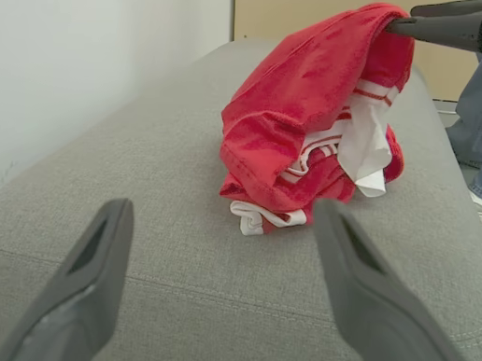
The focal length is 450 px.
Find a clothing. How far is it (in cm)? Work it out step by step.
Pixel: (307, 104)
Endpoints: (286, 37), (351, 197)
Span in the image = sqrt((351 - 286)^2 + (197 - 37)^2) = 173 px
Physical span ≈ 17.0 cm
Depth = focal length * physical span / span in the image = 450 * 17.0 / 173 = 44.2 cm
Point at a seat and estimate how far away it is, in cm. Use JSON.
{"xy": [233, 310], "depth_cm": 39.5}
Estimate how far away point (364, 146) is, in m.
0.433
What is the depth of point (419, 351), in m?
0.069
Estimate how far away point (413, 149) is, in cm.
62.8
